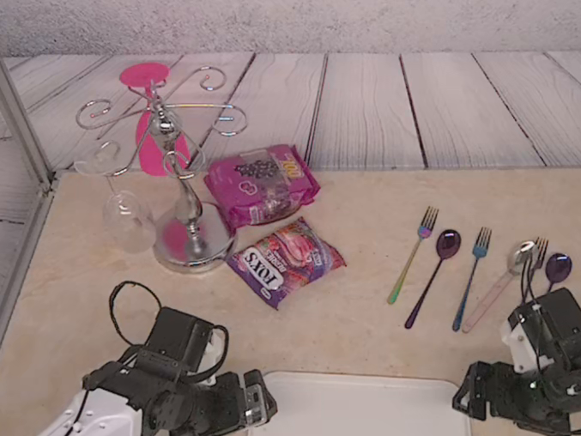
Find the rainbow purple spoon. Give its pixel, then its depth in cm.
(447, 245), 110.9 cm
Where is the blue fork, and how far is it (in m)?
(482, 240), 1.126 m
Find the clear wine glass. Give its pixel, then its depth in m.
(130, 224), 0.945 m
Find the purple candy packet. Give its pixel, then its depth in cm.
(285, 260), 107.5 cm
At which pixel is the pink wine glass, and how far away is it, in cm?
(160, 148), 97.2 cm
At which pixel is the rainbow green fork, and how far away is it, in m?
(425, 231), 1.145 m
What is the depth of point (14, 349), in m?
1.006
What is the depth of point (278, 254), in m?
1.079
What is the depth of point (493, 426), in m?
0.914
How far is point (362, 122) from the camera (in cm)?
118.3
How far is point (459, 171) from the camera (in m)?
1.257
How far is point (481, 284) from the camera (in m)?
1.069
